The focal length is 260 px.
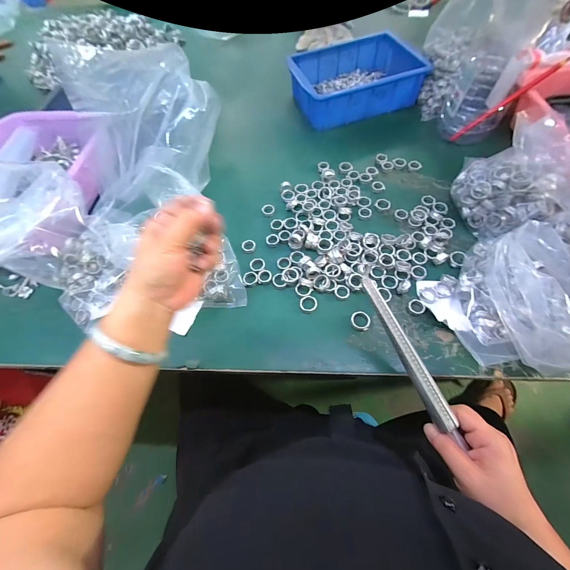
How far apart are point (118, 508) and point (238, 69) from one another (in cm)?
131.6

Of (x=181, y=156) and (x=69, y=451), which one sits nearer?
(x=69, y=451)

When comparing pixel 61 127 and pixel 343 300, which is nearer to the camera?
pixel 343 300

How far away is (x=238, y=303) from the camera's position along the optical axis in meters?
0.37

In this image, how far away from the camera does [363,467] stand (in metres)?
0.23

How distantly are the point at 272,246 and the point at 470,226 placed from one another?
301mm

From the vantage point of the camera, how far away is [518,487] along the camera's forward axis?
0.806 feet

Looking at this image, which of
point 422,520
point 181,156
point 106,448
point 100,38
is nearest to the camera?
point 422,520

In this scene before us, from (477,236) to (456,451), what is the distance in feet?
0.97

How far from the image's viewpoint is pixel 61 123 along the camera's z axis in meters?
0.51

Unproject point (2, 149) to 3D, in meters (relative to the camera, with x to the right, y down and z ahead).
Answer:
(-0.493, -0.236, 0.462)

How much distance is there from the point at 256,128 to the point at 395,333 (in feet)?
1.59

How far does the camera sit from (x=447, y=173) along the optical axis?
0.46 metres

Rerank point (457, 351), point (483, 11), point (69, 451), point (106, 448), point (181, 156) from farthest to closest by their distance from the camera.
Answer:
point (483, 11), point (181, 156), point (457, 351), point (106, 448), point (69, 451)

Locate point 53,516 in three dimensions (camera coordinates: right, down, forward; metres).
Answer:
(-0.165, 0.165, 0.188)

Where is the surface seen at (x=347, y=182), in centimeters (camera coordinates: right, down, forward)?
(10.8, -17.7, 45.9)

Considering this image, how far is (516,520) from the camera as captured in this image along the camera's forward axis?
23.5cm

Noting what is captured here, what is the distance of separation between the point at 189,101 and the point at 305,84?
10.53 inches

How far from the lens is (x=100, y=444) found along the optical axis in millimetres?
228

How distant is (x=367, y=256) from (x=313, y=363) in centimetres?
17.8

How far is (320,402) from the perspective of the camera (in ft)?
3.19

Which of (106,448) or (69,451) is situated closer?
(69,451)

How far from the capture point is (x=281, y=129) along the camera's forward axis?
0.54 metres
